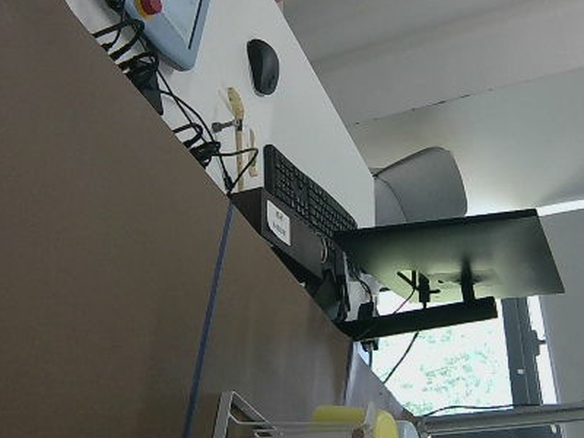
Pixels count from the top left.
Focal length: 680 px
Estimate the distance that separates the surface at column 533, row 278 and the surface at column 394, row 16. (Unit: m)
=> approx. 1.55 meters
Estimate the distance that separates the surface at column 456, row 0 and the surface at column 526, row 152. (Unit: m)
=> approx. 0.63 meters
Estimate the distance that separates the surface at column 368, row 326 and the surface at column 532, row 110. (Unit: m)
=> approx. 1.42 meters
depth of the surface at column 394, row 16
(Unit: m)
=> approx. 2.53 meters
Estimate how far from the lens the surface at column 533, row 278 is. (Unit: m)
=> approx. 1.25 meters
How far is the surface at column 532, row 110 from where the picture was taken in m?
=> approx. 2.36 meters
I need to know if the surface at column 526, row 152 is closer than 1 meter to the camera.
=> no
